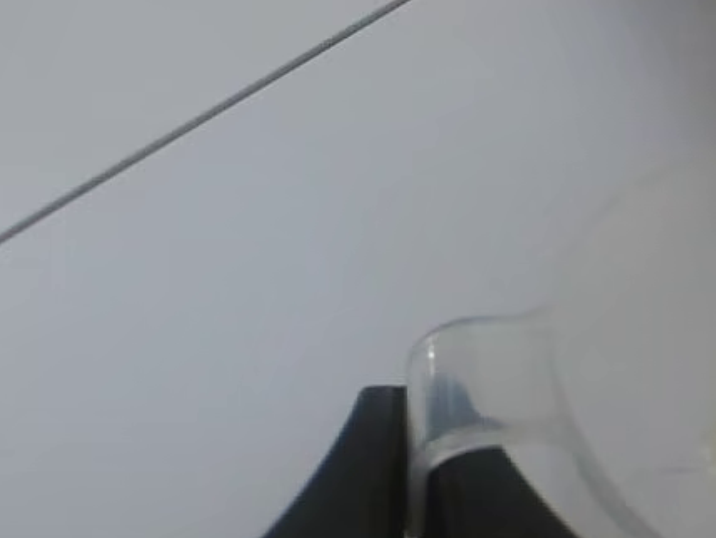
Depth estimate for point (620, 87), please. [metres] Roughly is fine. Roughly 0.48 m from the viewpoint.
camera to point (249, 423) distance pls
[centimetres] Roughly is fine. Roughly 51 cm.
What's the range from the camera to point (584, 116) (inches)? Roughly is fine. Somewhere near 19 in.
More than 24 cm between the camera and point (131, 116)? yes
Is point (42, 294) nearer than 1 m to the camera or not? yes
